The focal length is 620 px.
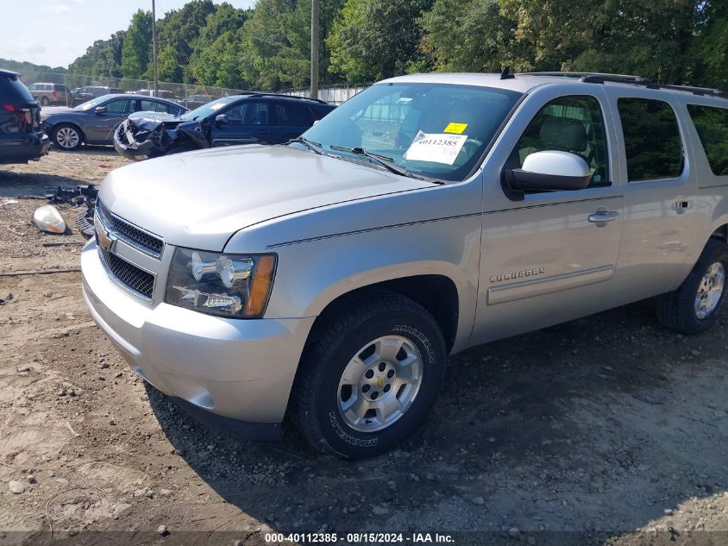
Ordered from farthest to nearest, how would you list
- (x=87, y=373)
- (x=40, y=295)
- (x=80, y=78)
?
(x=80, y=78) → (x=40, y=295) → (x=87, y=373)

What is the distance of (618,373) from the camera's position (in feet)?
14.7

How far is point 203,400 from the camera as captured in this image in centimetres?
279

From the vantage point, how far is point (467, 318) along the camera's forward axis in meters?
3.44

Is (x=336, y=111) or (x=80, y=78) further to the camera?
(x=80, y=78)

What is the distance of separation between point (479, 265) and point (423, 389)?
72 cm

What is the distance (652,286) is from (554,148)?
1.53 meters

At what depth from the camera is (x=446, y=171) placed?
341 centimetres

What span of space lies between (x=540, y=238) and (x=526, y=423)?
1.09 meters

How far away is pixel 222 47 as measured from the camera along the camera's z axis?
261 feet

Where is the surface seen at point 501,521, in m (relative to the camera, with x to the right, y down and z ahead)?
(0.63, 1.13, 2.84)

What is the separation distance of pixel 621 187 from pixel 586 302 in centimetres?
77

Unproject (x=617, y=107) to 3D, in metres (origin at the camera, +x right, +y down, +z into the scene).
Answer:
(1.67, -1.09, 4.11)

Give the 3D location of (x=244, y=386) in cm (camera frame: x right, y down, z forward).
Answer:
(-52, 49, 270)

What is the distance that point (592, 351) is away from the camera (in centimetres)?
481

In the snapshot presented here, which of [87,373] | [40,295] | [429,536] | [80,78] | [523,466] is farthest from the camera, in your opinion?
[80,78]

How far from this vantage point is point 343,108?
4.58 m

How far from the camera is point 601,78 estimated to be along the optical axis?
4325mm

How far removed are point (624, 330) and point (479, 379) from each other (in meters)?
1.77

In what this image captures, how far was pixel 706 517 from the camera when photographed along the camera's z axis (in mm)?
2980

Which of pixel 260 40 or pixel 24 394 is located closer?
pixel 24 394

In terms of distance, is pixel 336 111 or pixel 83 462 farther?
pixel 336 111

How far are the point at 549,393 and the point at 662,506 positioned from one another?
1126mm
